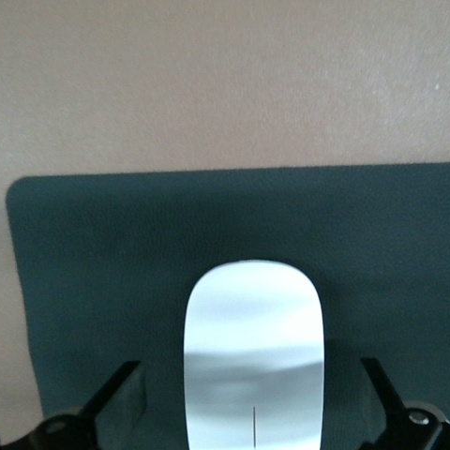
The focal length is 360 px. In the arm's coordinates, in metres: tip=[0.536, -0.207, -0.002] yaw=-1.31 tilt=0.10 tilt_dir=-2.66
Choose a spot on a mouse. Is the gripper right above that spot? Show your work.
Mouse: pixel (253, 346)
Where the gripper would land: (253, 366)
Offset right in the image: about 0.000 m
Offset up in the image: about 0.013 m
Image right, in the arm's axes = (cos(yaw), sin(yaw)) = (cos(-1.31), sin(-1.31)) = (0.258, -0.966)
Image up, in the arm's axes = (-sin(yaw), cos(yaw)) = (0.966, 0.258)
Move = offset right * image right + offset up * image up = 0.000 * (0.258, -0.966) + 0.013 * (0.966, 0.258) = (0.013, 0.003) m
Target = tip + move = (0.536, -0.207) + (0.013, 0.003) = (0.549, -0.204) m
Distance to move = sqrt(0.013^2 + 0.003^2) = 0.013 m
Lined up (within 0.02 m)? 0.013 < 0.02, so yes
